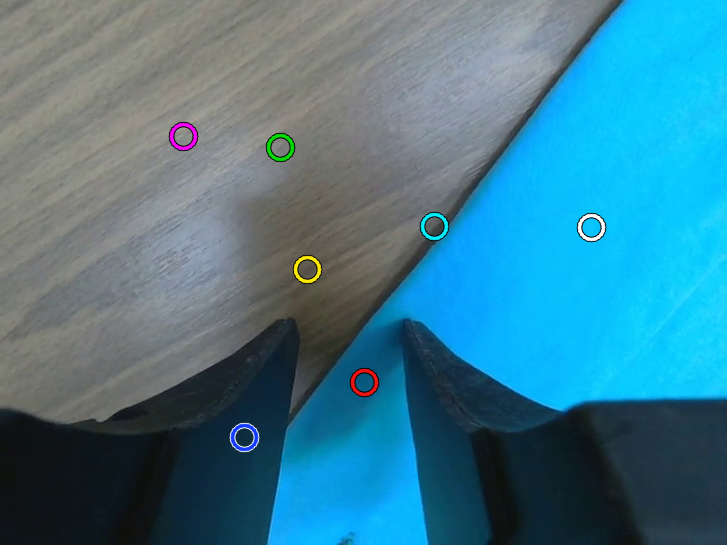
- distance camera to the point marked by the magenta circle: 13.4 centimeters.
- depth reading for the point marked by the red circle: 15.7 centimeters.
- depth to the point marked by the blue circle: 8.3 centimeters.
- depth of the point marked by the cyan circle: 14.9 centimeters.
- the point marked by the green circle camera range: 13.8 centimeters.
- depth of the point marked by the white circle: 15.2 centimeters.
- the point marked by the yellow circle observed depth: 14.8 centimeters.
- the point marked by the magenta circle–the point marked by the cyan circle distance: 8.4 centimeters.
